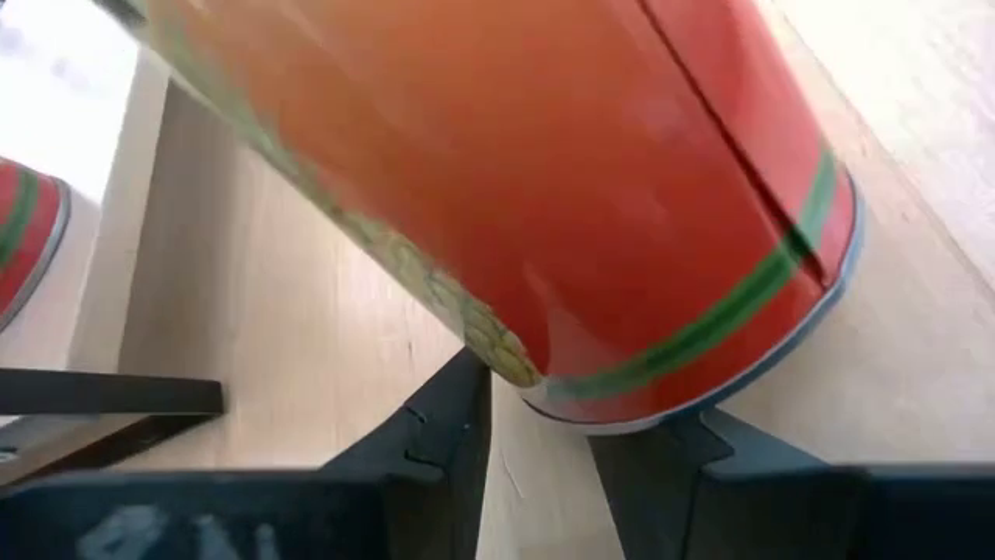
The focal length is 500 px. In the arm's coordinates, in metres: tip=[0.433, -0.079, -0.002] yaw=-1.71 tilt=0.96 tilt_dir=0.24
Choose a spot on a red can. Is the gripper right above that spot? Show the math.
Red can: at (513, 173)
Going straight down, the gripper lands at: (554, 368)
Error right in the image: about 0.020 m, ignoring height (the point only appears left of the landing spot because of the viewpoint)
Error up in the image: about 0.001 m
Image right, in the arm's axes = (cos(yaw), sin(yaw)) = (cos(-1.71), sin(-1.71)) = (-0.139, -0.990)
Image up, in the arm's axes = (-sin(yaw), cos(yaw)) = (0.990, -0.139)
Move = error right * image right + error up * image up = 0.020 * (-0.139, -0.990) + 0.001 * (0.990, -0.139) = (-0.002, -0.020) m
New position = tip + move = (0.433, -0.079) + (-0.002, -0.020) = (0.431, -0.099) m
Distance to move = sqrt((-0.002)^2 + (-0.020)^2) = 0.02010 m
Lined up (within 0.02 m)? 0.02010 >= 0.02, so no
